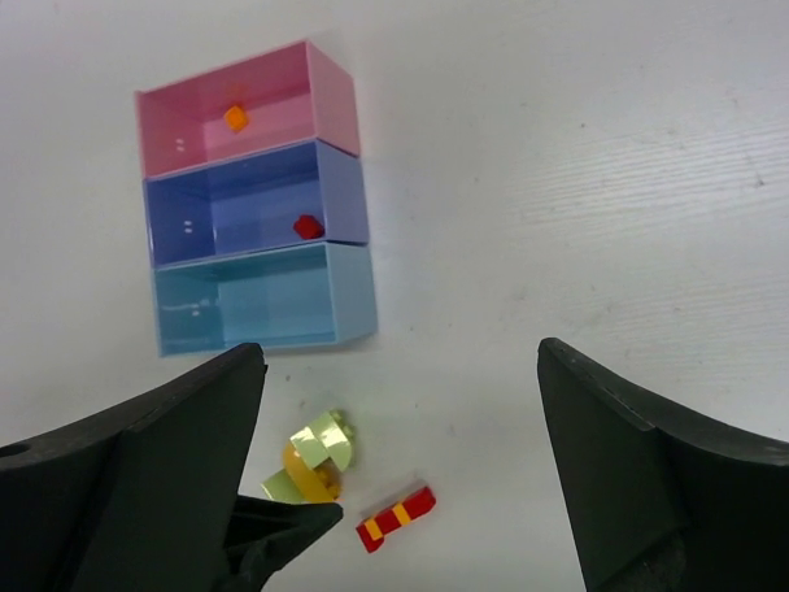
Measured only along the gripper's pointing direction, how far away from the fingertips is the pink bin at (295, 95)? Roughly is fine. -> 336 millimetres.
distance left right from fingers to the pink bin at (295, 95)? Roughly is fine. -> 101 millimetres left.
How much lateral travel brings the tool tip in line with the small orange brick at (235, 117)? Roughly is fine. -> 159 millimetres left.
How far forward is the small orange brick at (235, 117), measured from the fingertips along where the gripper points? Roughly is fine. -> 334 millimetres.
